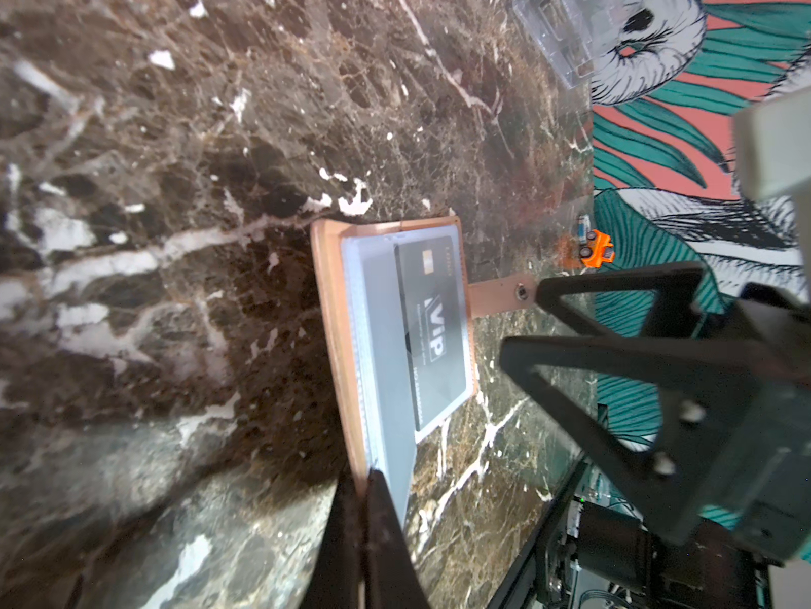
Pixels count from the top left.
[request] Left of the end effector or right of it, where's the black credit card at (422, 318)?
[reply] It's right for the black credit card at (422, 318).
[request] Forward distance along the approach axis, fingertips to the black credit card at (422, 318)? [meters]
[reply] It's 0.074 m.
